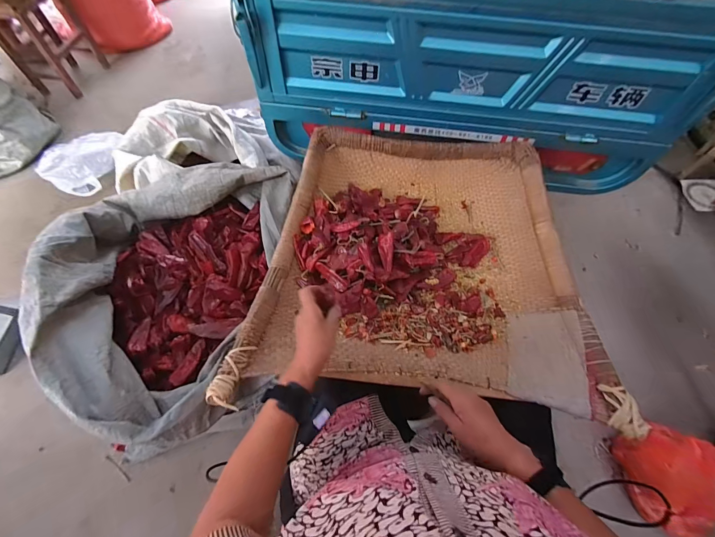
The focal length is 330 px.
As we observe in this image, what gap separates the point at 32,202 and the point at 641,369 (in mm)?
2784

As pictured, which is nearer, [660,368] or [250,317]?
[250,317]

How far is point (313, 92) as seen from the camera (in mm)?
872

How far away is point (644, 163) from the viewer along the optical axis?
3.094 ft

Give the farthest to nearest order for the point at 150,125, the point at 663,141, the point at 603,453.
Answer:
the point at 150,125
the point at 603,453
the point at 663,141

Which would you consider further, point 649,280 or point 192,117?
point 649,280

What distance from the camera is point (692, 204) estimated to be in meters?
1.665

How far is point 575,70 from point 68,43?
98.97 inches

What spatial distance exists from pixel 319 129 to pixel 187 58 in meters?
1.739

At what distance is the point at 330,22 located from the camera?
735mm

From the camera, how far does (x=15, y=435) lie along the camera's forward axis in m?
0.951

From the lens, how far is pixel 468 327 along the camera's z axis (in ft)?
2.151

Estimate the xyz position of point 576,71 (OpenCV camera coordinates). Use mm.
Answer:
(502, -451, 759)

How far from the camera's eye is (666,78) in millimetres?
761

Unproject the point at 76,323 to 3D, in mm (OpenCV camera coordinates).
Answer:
(-449, 87, 530)

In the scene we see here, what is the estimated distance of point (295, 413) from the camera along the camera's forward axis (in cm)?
45.1

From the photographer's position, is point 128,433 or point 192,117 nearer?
point 128,433

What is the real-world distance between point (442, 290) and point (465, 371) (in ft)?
0.597

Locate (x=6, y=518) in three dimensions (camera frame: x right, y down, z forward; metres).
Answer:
(-0.940, 0.667, 0.886)

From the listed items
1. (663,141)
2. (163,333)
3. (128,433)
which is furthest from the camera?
(663,141)

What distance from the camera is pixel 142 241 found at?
28.67 inches

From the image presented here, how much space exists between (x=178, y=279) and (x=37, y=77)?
198.2 centimetres

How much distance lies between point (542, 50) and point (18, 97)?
7.260 ft
